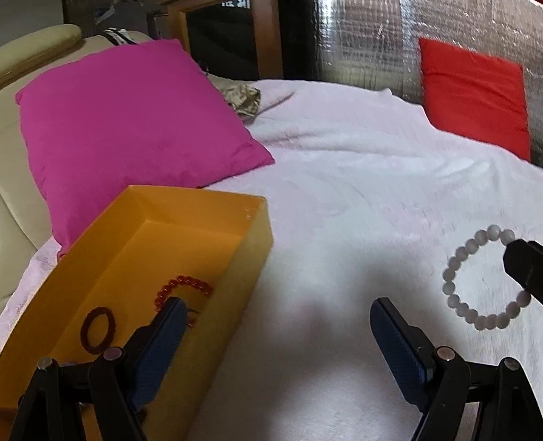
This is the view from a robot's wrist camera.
Question: Determine whether the red cushion located at (476, 96) is positioned farther from the camera than the spot located at (226, 24).
Answer: no

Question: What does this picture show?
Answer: Dark gripper fingers reach over a bed with a white floral sheet, where a beaded loop lies beside an open orange box holding more loops, with magenta and red pillows behind.

Question: Please report the distance between the lens and the spot located at (362, 176). Measure in centimetres.
Answer: 38.0

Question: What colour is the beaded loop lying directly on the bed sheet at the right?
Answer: Greyish purple

Question: How far back from the lens is the orange box located at (200, 210) in centimetres?
Answer: 28.5

Question: Say the depth of the spot at pixel (89, 282). Measure in centimetres.
Answer: 24.9

